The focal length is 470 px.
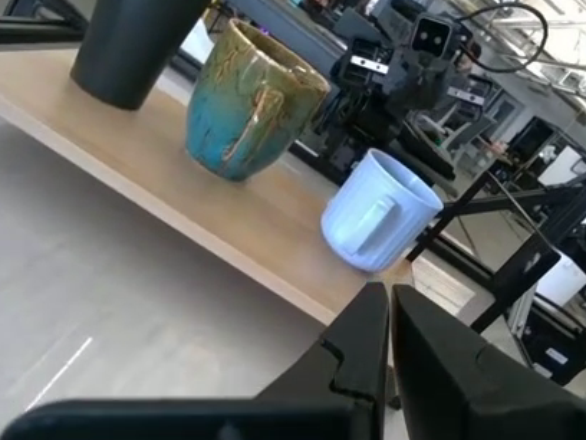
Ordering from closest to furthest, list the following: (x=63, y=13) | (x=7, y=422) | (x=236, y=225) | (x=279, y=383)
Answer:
(x=279, y=383) < (x=7, y=422) < (x=236, y=225) < (x=63, y=13)

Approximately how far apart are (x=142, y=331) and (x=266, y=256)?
0.107 metres

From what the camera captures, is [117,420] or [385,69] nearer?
[117,420]

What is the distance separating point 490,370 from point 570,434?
0.029 metres

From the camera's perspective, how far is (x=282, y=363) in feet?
1.055

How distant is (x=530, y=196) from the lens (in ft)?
2.338

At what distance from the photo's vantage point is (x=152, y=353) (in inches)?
10.68

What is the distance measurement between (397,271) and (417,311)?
0.399 m

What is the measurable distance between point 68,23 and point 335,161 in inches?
15.29

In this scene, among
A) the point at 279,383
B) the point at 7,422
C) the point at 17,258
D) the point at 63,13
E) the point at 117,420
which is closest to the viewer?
the point at 117,420

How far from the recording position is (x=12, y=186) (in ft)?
1.012

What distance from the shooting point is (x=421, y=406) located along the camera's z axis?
2.96 inches

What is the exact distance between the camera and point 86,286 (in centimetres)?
28.1

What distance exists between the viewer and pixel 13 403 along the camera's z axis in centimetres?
21.3

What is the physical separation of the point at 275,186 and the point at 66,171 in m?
0.190

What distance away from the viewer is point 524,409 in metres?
0.042

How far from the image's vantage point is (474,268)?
2.345 feet

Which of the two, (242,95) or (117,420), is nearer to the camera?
(117,420)

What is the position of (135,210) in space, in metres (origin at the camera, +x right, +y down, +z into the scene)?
(-0.116, -0.007, 0.362)

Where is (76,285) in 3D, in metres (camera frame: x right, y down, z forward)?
(-0.121, 0.037, 0.278)

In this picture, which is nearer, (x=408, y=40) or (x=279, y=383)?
(x=279, y=383)

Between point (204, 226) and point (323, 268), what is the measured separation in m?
0.111

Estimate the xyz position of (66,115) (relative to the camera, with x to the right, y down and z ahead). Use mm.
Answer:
(-160, -75, 352)
